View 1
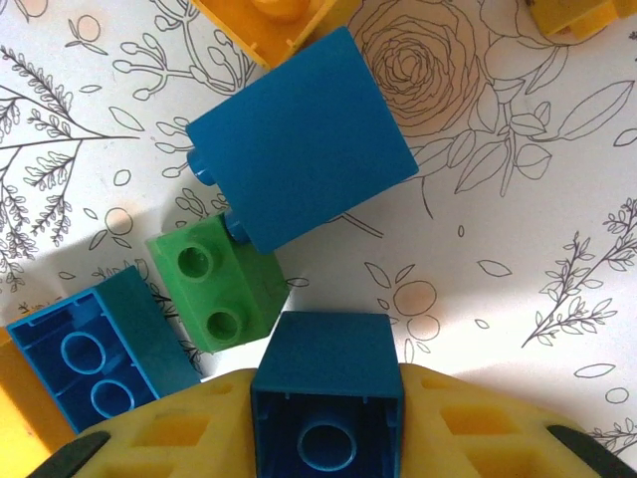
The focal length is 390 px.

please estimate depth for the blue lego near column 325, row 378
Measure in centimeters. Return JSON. {"result_cm": 8}
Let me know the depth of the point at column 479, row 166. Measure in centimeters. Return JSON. {"result_cm": 11}
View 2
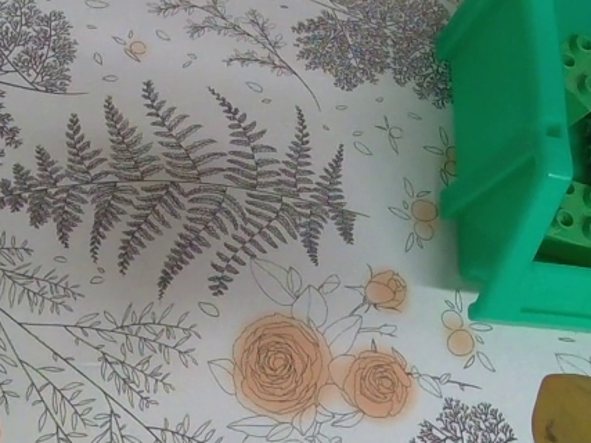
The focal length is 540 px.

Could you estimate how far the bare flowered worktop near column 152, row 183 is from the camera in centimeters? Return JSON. {"result_cm": 23}
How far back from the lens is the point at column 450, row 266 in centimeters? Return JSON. {"result_cm": 25}
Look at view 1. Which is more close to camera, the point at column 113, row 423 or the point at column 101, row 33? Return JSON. {"result": "point at column 113, row 423"}
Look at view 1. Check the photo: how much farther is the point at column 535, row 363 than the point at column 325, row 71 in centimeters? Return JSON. {"result_cm": 4}
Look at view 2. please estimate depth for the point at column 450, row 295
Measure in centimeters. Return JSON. {"result_cm": 25}
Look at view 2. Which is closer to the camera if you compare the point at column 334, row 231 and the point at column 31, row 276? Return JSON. {"result": "point at column 31, row 276"}
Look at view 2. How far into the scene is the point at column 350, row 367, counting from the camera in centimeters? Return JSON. {"result_cm": 22}
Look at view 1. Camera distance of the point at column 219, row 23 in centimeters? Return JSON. {"result_cm": 8}
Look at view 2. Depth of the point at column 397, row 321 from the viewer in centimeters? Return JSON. {"result_cm": 24}
